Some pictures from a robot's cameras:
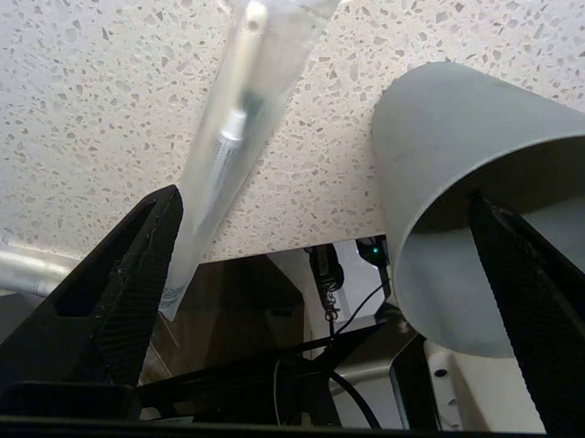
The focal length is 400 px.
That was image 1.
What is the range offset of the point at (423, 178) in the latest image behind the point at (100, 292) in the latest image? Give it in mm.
about 20 mm
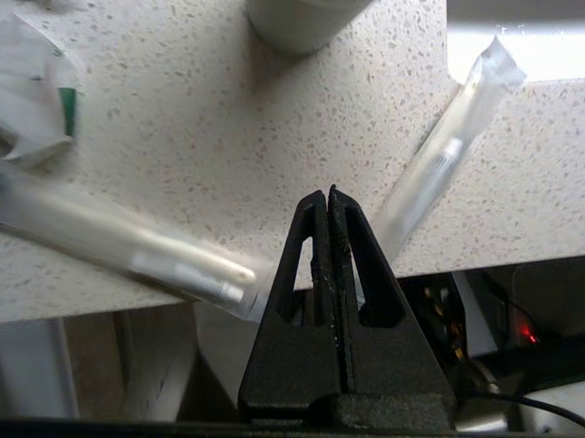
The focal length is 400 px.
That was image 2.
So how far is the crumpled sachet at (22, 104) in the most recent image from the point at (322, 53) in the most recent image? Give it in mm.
about 175 mm
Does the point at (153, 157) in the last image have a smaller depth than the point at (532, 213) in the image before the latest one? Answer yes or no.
no
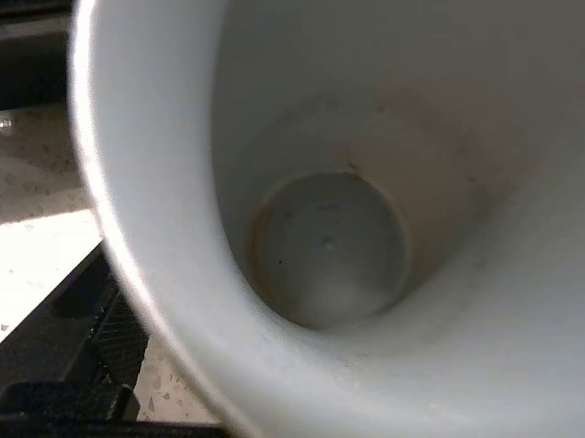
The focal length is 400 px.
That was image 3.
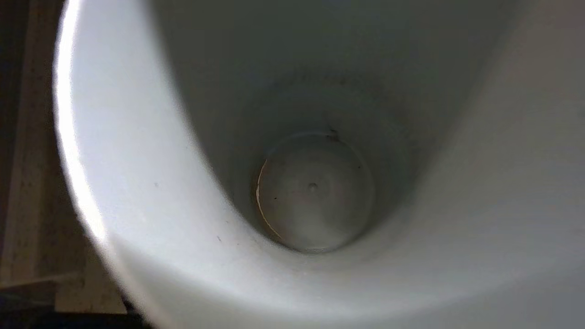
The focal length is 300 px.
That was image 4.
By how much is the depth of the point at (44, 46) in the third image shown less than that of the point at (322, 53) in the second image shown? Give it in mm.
149 mm
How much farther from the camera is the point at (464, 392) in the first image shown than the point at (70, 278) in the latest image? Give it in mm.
88 mm
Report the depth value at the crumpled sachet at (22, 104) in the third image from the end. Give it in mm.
about 208 mm
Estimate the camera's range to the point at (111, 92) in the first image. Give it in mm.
about 196 mm
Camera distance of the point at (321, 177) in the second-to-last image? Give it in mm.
about 140 mm
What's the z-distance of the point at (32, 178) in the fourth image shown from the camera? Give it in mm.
about 186 mm
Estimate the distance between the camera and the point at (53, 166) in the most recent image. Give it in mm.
about 200 mm
